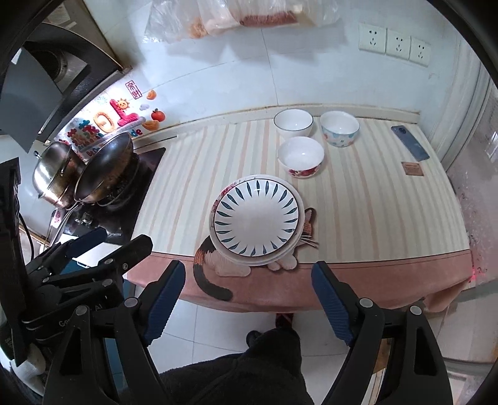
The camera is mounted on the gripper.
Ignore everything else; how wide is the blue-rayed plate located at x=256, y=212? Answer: 18.9 cm.
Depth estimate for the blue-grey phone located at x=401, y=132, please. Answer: 44.8 cm.
